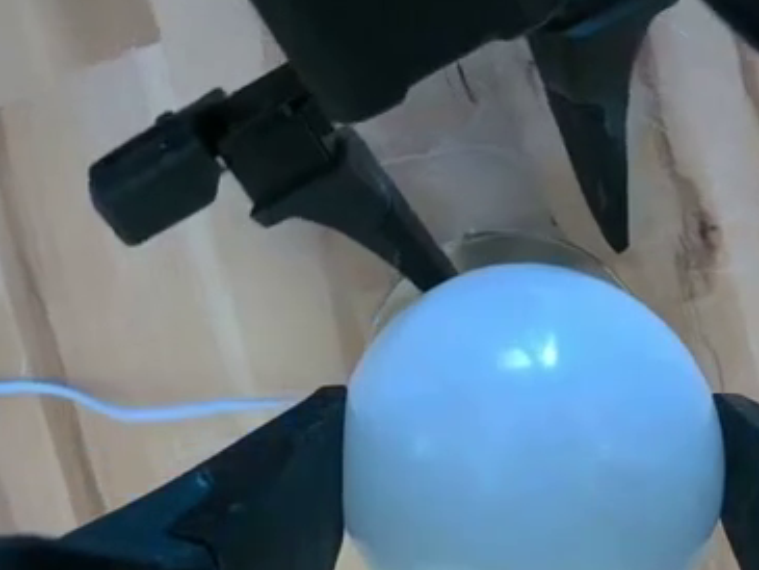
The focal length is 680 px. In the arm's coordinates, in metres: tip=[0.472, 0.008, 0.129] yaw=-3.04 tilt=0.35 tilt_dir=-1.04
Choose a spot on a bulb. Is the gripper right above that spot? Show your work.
Bulb: at (527, 458)
Going straight down, the gripper lands at: (515, 425)
Gap right in the picture ≈ 0.003 m
Gap up in the picture ≈ 0.000 m
Picture right, in the arm's axes = (cos(yaw), sin(yaw)) = (cos(-3.04), sin(-3.04)) = (-0.995, -0.101)
Picture up, in the arm's axes = (-sin(yaw), cos(yaw)) = (0.101, -0.995)
Move = gap right × picture right + gap up × picture up = 0.003 × (-0.995, -0.101) + 0.000 × (0.101, -0.995) = (-0.003, 0.000) m
Goal = tip + move = (0.472, 0.008) + (-0.003, 0.000) = (0.469, 0.008) m
Length of the move = √((-0.003)² + 0.000²) = 0.003 m
Lined up (within 0.02 m)? 0.003 < 0.02, so yes
